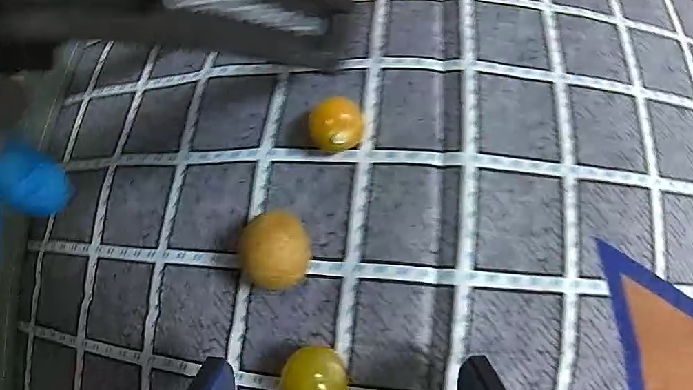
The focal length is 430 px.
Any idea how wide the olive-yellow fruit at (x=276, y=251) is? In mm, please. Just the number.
23
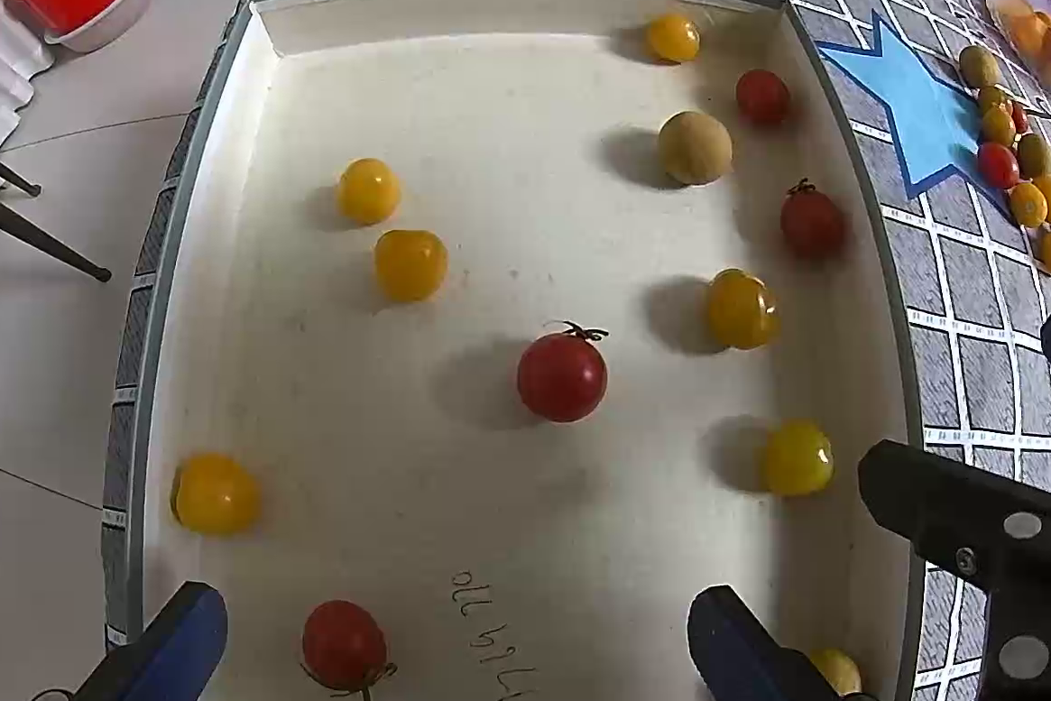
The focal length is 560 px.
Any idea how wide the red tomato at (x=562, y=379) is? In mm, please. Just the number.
23
